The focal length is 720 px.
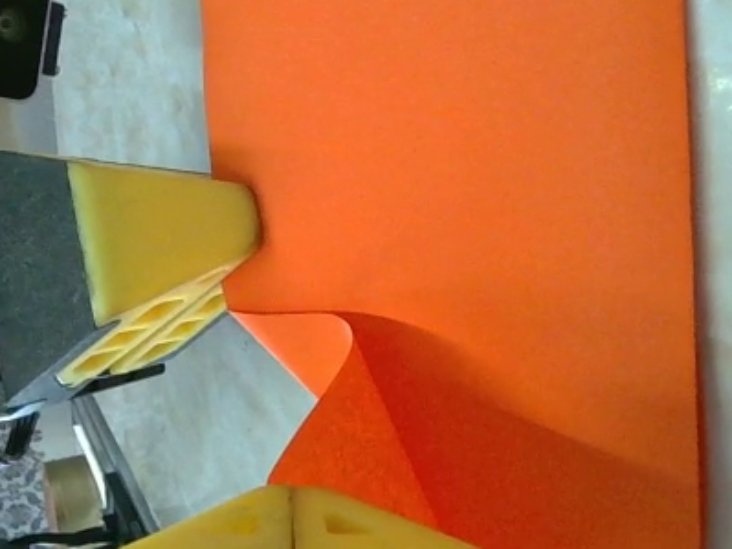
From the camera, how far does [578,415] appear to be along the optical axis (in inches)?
4.92

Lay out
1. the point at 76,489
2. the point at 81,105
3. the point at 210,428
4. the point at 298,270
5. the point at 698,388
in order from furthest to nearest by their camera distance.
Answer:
the point at 76,489 → the point at 81,105 → the point at 210,428 → the point at 298,270 → the point at 698,388

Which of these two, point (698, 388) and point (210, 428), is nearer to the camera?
point (698, 388)

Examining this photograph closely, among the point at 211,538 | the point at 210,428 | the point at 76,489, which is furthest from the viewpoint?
the point at 76,489

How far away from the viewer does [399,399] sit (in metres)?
0.156

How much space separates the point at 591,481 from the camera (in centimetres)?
12.5

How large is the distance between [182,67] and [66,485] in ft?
1.588

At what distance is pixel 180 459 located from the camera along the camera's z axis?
379 millimetres

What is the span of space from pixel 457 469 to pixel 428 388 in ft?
0.054

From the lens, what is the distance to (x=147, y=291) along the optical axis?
0.476 feet

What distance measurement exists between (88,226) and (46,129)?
0.572 metres

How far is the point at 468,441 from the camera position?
0.471 feet

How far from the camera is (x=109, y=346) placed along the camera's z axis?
156mm

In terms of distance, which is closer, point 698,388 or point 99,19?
point 698,388

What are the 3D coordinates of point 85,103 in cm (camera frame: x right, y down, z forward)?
(-19.5, -11.9, 47.9)

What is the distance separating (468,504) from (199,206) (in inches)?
3.20

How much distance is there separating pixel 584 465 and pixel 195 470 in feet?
0.882

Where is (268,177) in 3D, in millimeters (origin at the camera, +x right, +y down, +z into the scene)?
(-23, -23, 167)

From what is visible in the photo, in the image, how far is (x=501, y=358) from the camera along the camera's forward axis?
0.443 feet

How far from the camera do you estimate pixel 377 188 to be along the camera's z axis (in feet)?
0.499

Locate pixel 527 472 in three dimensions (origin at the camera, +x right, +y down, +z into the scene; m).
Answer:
(0.028, 0.035, 0.134)
